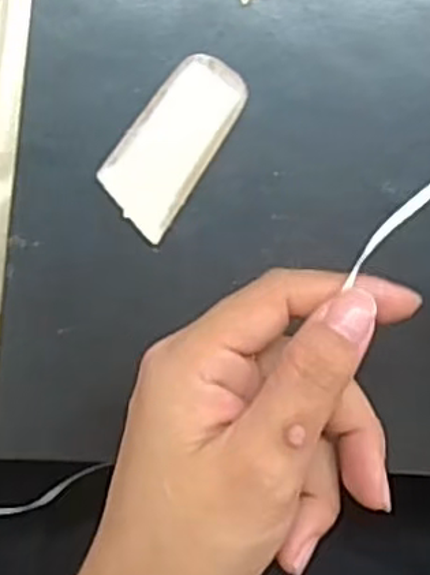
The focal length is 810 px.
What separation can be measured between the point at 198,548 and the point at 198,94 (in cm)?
16.2

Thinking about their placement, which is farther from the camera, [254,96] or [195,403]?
[254,96]

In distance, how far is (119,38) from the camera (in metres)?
0.301

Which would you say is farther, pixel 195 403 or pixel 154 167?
pixel 154 167

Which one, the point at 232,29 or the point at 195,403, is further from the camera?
the point at 232,29

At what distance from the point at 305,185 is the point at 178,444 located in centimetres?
12.5

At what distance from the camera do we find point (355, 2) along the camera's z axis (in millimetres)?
307

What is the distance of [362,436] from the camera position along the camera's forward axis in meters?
0.250

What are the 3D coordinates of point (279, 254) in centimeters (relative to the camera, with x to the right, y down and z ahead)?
(2.5, -1.3, 31.3)

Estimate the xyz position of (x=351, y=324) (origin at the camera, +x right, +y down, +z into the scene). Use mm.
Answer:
(39, 10, 233)

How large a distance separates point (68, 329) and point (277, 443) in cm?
11.3

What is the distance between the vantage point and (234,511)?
224mm

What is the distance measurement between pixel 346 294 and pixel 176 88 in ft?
0.378

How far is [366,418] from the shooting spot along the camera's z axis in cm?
25.1

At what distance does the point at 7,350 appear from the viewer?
0.308 m

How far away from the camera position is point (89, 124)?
302 millimetres

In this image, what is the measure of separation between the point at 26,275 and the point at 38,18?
0.097 m

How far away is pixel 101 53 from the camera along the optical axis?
30.1 cm

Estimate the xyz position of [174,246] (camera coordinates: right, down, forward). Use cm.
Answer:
(-1.6, -1.6, 30.9)

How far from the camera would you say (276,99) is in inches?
12.08
